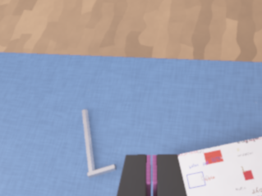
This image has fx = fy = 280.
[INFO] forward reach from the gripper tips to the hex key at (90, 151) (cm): 17.9
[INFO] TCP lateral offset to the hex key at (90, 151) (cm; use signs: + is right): -7.4
